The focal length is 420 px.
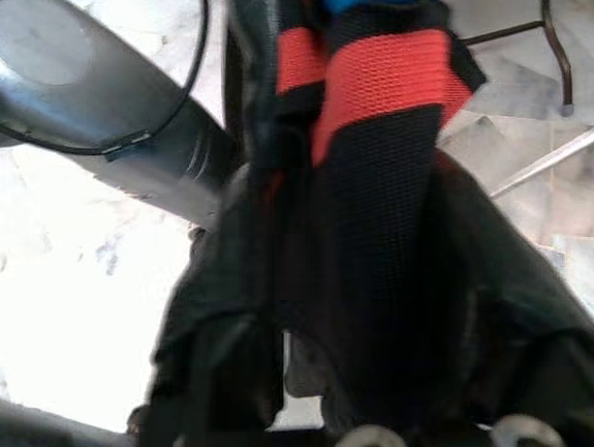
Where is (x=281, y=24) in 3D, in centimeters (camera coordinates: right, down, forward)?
(-0.3, -3.6, 7.4)

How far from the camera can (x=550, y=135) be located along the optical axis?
96.1 centimetres

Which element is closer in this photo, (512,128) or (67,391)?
(67,391)

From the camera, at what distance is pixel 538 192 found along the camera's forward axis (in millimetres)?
904

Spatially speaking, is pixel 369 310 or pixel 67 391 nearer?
pixel 369 310

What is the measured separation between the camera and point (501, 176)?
921 millimetres

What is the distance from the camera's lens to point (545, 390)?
6.9 centimetres

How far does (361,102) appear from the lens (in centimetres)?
6.0

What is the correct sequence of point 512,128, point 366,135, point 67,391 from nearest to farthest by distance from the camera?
point 366,135, point 67,391, point 512,128

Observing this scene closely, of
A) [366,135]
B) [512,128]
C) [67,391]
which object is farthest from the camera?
[512,128]

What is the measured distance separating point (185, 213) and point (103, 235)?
0.642m

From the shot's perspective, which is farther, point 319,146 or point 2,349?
point 2,349

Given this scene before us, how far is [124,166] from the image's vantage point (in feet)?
0.941

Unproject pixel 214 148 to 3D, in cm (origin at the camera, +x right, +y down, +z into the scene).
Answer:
(-6.6, -6.0, 33.1)

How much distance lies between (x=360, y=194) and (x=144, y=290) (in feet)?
2.917

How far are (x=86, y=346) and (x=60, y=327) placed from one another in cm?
7.2

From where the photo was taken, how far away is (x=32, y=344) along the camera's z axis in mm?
845

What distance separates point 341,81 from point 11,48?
0.242m

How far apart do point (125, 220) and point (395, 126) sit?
3.169 ft

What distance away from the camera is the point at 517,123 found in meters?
0.976

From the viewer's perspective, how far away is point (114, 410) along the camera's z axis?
2.605ft

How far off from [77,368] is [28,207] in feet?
1.303

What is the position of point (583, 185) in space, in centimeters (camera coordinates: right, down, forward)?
(64.0, -8.5, 91.0)
